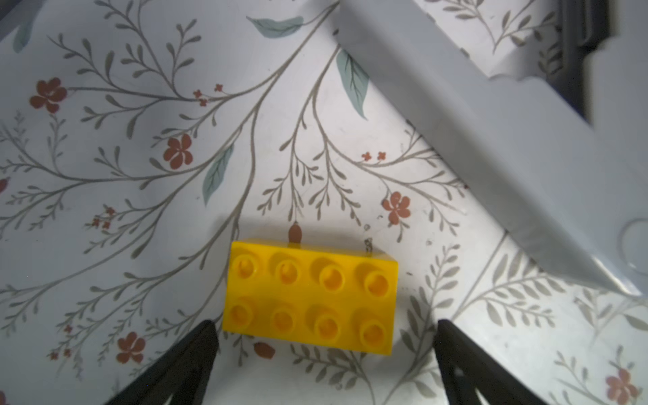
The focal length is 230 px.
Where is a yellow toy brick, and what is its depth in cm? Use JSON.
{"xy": [304, 294], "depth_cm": 8.7}
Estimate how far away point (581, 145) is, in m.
0.075
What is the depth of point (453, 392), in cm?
8.3
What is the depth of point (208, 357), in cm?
9.0
